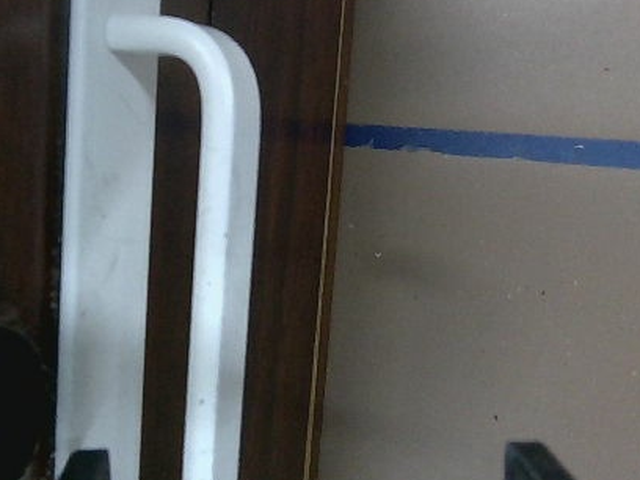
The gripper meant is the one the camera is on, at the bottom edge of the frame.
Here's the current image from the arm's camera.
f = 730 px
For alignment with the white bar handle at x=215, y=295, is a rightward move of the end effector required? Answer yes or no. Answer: No
